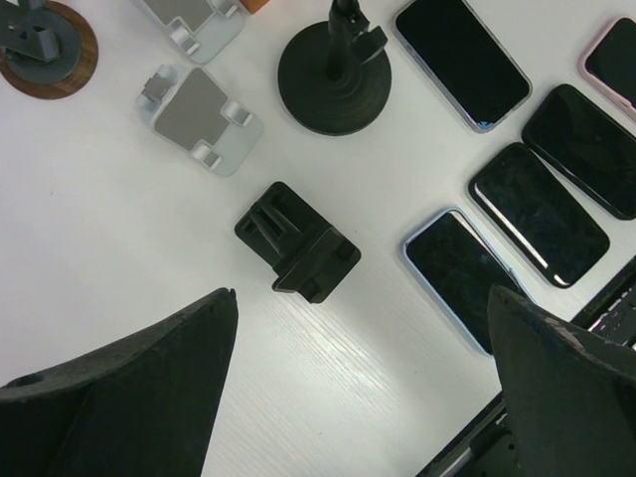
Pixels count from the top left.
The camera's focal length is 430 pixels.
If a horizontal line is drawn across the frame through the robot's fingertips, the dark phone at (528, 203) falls above it.
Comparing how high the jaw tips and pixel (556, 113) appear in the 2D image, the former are lower.
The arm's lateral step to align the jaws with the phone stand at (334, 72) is 26 mm left.
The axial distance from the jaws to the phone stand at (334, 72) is 299 mm.
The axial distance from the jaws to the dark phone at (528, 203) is 223 mm.
